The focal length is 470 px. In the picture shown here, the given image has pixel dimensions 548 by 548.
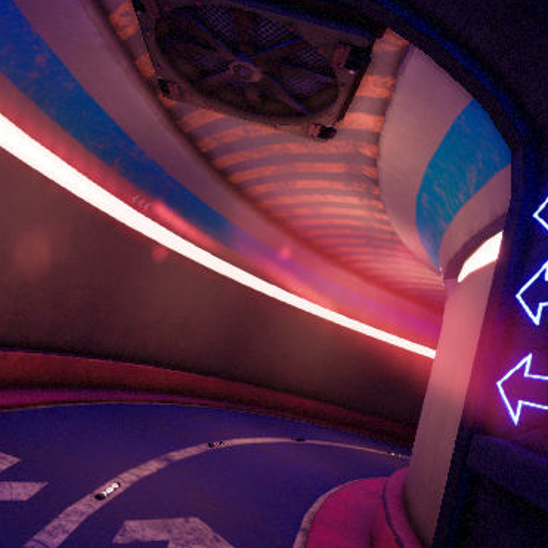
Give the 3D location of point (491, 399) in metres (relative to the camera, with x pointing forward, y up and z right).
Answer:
(7.90, -1.95, 3.37)

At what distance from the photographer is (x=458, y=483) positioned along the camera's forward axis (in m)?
7.72

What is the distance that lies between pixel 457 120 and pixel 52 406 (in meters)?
15.6

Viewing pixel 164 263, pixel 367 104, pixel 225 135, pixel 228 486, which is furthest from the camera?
pixel 164 263

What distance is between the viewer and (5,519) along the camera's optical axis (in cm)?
838

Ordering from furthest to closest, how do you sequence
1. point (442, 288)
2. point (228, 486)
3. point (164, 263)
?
point (442, 288), point (164, 263), point (228, 486)

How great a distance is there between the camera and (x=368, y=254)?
3209 centimetres

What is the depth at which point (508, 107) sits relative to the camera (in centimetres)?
857

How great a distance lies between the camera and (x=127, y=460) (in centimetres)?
1377

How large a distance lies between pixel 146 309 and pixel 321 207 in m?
10.7

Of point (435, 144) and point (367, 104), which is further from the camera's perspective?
point (367, 104)

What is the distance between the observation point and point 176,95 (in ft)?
46.9

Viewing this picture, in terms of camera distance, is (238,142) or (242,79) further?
(238,142)

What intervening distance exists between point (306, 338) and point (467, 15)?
31.0 metres

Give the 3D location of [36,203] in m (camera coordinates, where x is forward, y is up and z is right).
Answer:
(16.24, 2.59, -8.63)

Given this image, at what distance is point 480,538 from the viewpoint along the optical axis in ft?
23.4

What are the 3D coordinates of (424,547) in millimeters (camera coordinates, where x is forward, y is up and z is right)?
(10565, -5709, 3097)

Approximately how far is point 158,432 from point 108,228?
29.7ft

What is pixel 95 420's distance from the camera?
16.7m

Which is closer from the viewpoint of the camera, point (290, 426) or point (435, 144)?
point (435, 144)

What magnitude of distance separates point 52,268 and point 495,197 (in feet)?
51.0

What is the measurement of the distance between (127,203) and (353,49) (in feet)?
44.9

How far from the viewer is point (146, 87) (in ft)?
50.9
